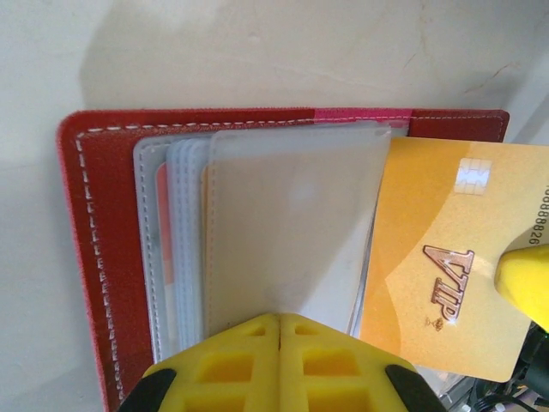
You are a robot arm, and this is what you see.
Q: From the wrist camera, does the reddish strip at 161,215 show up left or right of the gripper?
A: left
